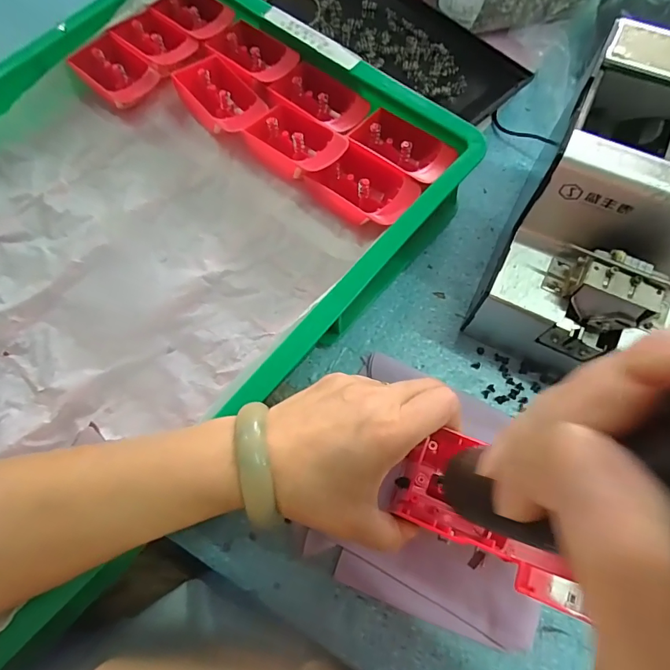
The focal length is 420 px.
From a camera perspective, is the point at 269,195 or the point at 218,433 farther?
the point at 269,195

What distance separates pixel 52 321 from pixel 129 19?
286mm

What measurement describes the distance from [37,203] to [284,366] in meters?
0.27

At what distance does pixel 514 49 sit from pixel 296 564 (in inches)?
20.80

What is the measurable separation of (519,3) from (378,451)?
1.562ft

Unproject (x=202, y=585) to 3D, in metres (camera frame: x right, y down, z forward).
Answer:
(-0.117, 0.221, 0.374)

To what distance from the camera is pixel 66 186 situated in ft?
1.19

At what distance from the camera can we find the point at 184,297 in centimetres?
31.9

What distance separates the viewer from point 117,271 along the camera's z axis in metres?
0.33

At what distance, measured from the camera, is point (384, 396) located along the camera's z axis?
0.22m

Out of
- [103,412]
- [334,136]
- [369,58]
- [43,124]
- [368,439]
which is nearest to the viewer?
[368,439]

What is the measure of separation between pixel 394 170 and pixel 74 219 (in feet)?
0.86

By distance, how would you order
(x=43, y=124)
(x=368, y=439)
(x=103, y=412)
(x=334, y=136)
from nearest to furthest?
(x=368, y=439) < (x=103, y=412) < (x=334, y=136) < (x=43, y=124)

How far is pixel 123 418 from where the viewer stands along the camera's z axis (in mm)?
297

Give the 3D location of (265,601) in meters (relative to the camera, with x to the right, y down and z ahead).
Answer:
(-0.047, 0.182, 0.289)

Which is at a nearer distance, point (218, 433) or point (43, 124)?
point (218, 433)

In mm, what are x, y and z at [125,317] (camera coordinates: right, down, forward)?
(-156, -13, 315)

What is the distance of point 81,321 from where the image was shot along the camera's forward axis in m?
0.32

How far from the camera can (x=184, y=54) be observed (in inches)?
15.06

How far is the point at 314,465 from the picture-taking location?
208mm

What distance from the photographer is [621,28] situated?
10.26 inches

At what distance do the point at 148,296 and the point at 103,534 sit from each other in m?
0.17
